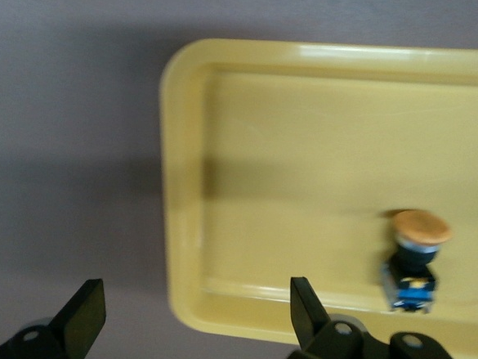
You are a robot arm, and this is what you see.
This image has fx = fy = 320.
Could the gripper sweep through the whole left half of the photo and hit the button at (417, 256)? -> No
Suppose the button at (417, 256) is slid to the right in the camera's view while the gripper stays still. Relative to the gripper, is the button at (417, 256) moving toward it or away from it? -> Away from it
